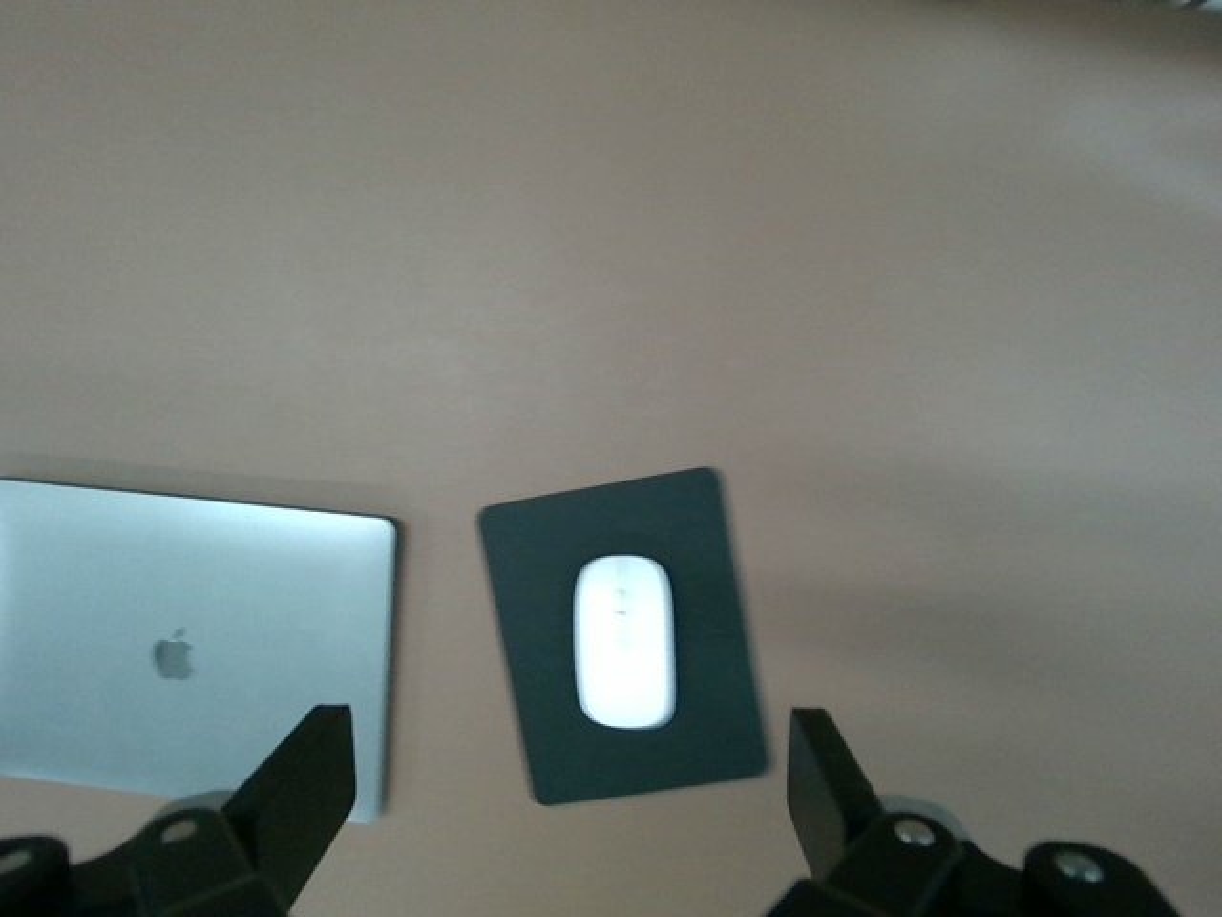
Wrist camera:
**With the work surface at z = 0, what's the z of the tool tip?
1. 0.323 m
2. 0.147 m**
1

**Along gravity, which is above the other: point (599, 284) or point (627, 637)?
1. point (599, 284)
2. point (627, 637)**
2

